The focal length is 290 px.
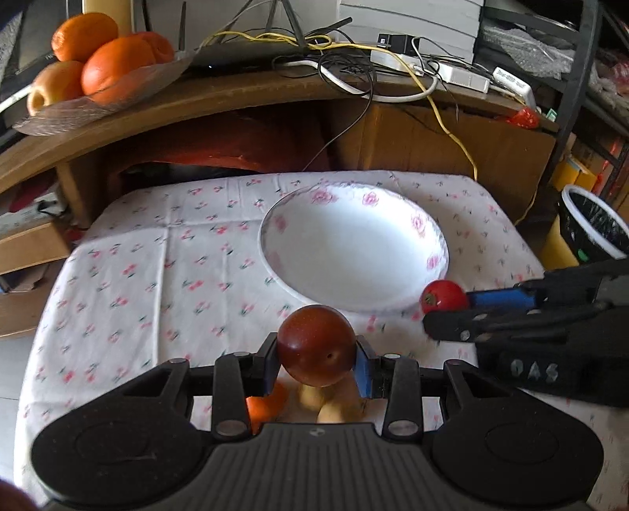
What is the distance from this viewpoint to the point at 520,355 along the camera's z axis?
0.281 ft

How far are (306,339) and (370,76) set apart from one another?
1.137ft

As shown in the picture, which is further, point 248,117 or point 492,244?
point 248,117

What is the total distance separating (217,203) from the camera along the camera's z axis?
0.342 metres

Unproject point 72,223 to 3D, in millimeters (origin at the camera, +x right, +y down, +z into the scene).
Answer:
(-326, -65, 288)

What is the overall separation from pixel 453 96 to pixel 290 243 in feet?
1.074

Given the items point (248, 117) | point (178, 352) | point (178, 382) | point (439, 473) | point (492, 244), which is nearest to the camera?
point (439, 473)

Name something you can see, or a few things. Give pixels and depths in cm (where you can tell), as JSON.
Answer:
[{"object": "dark red plum", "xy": [315, 345], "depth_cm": 12.8}, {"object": "tomato", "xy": [443, 295], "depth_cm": 16.9}, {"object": "black liner", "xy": [601, 217]}, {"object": "apple", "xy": [98, 66]}, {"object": "white bowl", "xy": [354, 244], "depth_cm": 30.4}]

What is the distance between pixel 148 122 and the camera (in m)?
0.236

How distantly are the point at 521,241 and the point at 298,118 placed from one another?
43.2 cm

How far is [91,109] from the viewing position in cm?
19.4

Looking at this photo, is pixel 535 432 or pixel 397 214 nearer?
pixel 535 432

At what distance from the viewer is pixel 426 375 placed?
0.093 m

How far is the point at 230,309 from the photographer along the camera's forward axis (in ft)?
0.815

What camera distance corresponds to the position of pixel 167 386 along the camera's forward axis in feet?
0.243

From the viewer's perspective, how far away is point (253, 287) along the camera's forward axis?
10.54 inches

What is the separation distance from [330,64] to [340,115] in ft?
0.466

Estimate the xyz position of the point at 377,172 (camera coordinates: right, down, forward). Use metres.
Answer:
(0.086, -0.141, 0.389)
